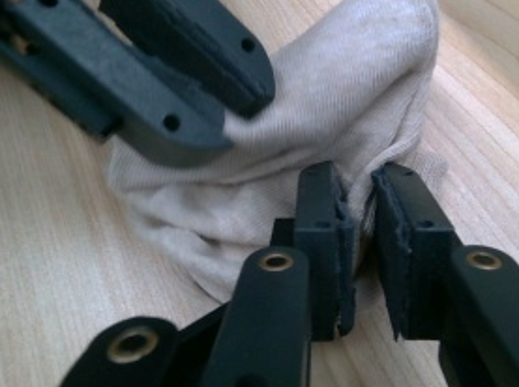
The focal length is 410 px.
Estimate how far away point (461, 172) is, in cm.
12.5
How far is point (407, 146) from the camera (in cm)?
9.5
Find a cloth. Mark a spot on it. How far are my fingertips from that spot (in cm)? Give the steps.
Where the fingertips would meet: at (352, 191), depth ≈ 11.2 cm
Cloth: at (345, 85), depth ≈ 8.1 cm
Ahead = object depth - fingertip depth = 8.1 - 11.2 = -3.1 cm
Right of the fingertips ≈ -0.4 cm
Down from the fingertips ≈ -2.3 cm
Total distance = √(ahead² + right² + down²) = √((-3.1)² + (-0.4)² + (-2.3)²) = 3.9 cm
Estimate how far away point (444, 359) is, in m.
0.070
